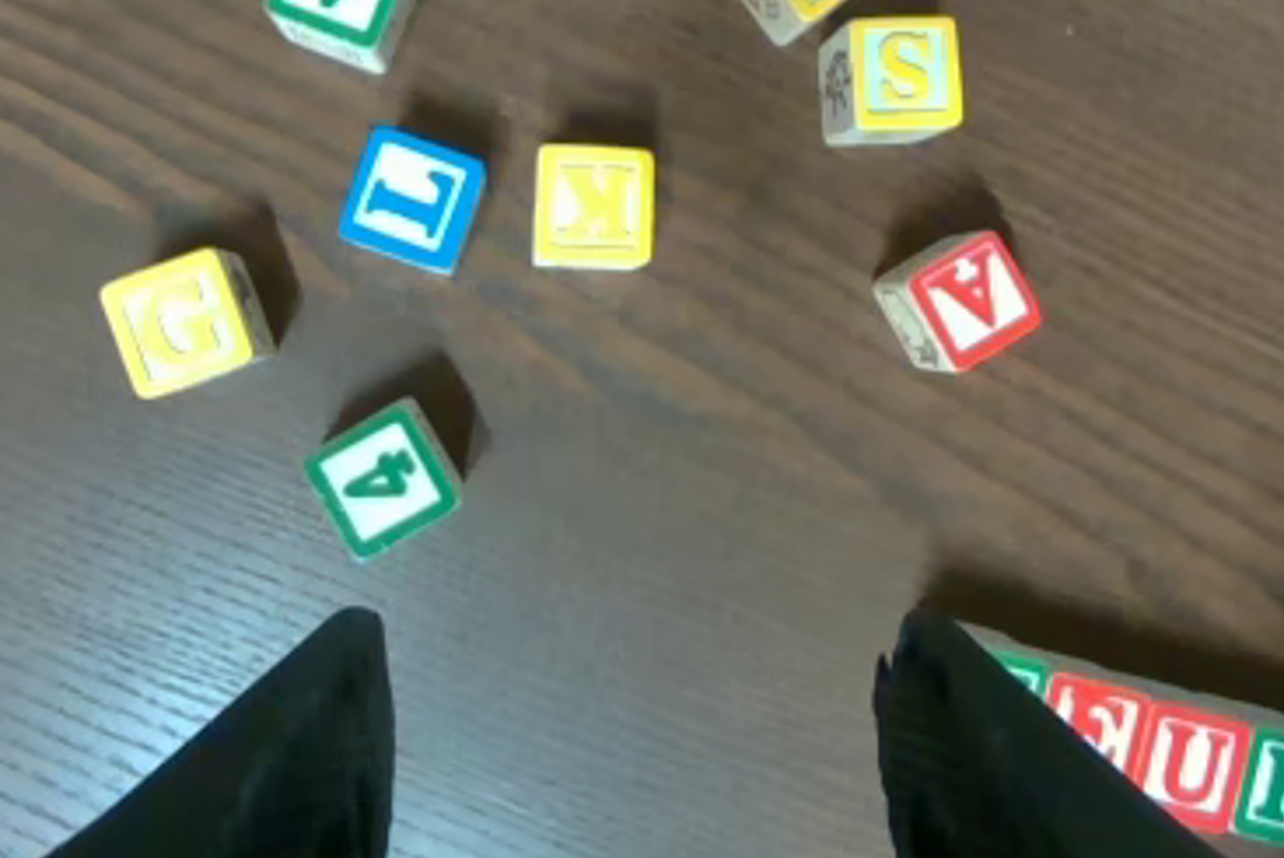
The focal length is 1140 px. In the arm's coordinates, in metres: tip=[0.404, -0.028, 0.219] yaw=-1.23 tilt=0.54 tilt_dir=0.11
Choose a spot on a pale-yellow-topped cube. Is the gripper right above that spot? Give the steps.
Pale-yellow-topped cube: pixel (593, 180)
Going straight down, the gripper lands at: (511, 448)
Error right in the picture ≈ 0.018 m
Error up in the picture ≈ 0.071 m
Picture right, in the arm's axes = (cos(yaw), sin(yaw)) = (cos(-1.23), sin(-1.23)) = (0.334, -0.942)
Picture up, in the arm's axes = (-sin(yaw), cos(yaw)) = (0.942, 0.334)
Move = error right × picture right + error up × picture up = 0.018 × (0.334, -0.942) + 0.071 × (0.942, 0.334) = (0.073, 0.007) m
Goal = tip + move = (0.404, -0.028) + (0.073, 0.007) = (0.477, -0.021) m
Distance to move = √(0.073² + 0.007²) = 0.073 m
Lined up (within 0.02 m)? 0.073 ≥ 0.02, so no
